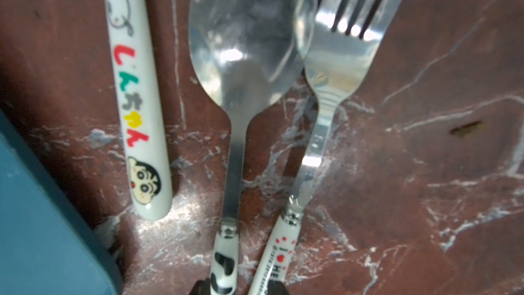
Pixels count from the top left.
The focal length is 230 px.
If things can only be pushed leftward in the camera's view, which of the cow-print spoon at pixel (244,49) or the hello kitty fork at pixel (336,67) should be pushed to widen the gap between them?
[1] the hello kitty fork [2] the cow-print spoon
[2]
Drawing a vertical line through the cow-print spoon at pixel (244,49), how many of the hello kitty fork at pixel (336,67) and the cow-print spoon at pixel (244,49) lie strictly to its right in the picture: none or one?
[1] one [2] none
[1]
